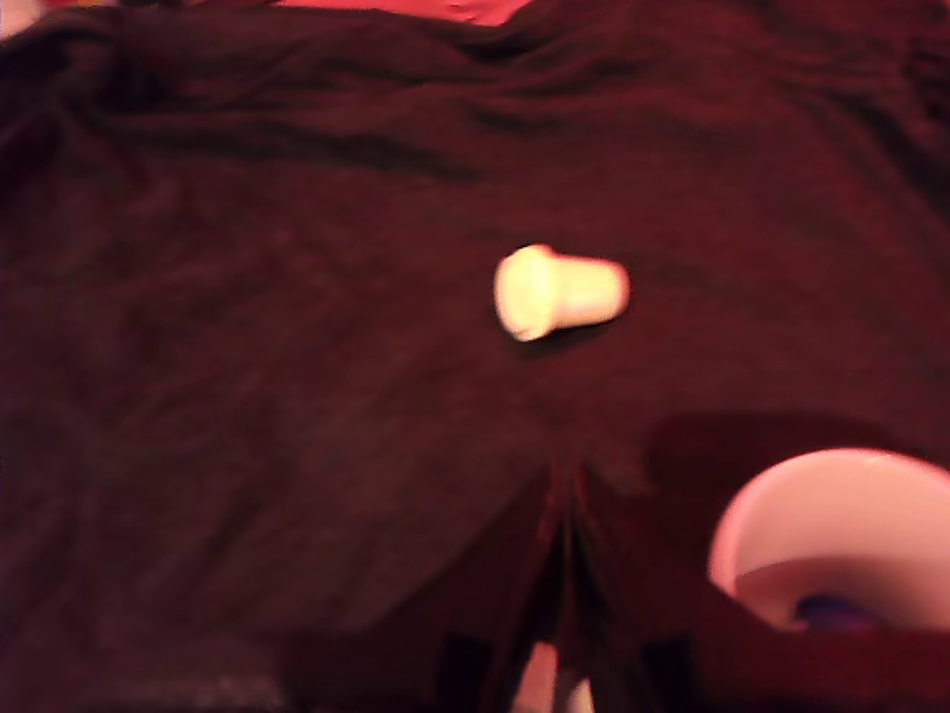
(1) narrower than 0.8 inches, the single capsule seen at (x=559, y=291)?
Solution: No
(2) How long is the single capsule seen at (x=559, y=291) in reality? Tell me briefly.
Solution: 2.2 inches, roughly.
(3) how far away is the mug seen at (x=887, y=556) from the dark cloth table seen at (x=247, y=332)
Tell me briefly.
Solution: approx 9.1 inches
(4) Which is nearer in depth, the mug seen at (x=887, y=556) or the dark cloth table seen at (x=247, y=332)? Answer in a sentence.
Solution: The mug is nearer the lens.
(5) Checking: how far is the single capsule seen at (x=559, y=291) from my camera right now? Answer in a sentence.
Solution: Its depth is about 11.2 inches.
